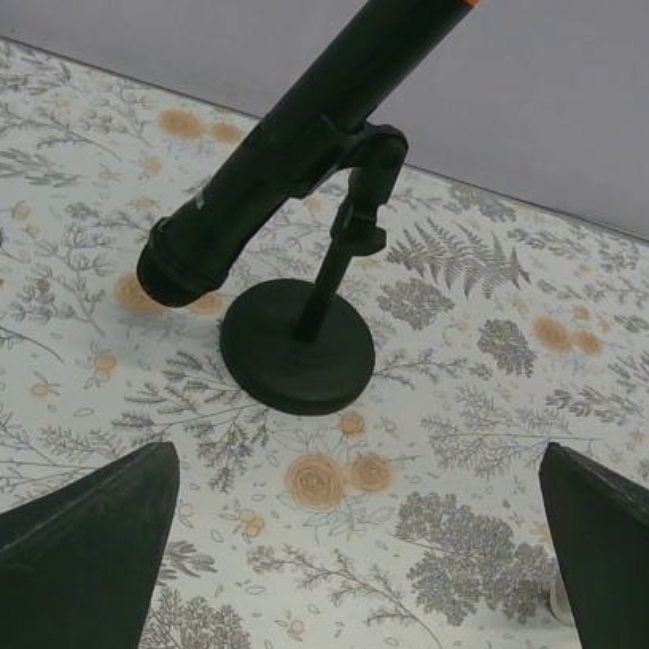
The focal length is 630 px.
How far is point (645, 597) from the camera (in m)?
0.10
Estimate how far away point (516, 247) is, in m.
0.63
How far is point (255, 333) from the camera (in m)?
0.44
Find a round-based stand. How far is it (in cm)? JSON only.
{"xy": [299, 377], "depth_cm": 43.2}
